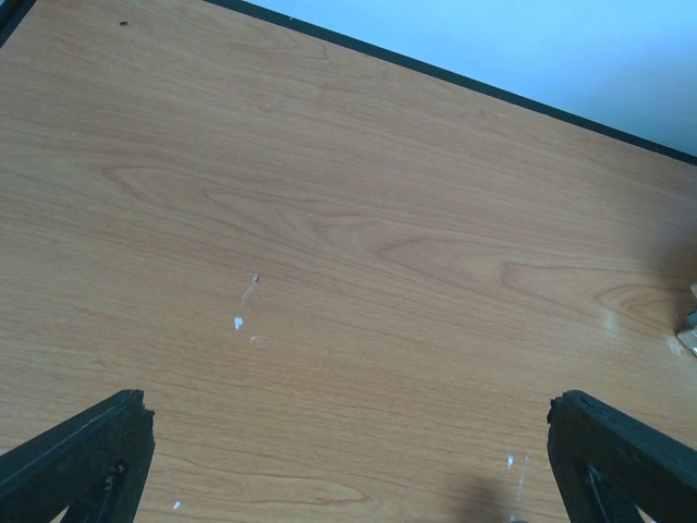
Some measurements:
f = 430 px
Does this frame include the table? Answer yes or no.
Yes

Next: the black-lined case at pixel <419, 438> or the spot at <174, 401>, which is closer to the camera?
Not in view

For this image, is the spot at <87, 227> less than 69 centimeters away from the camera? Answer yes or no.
Yes

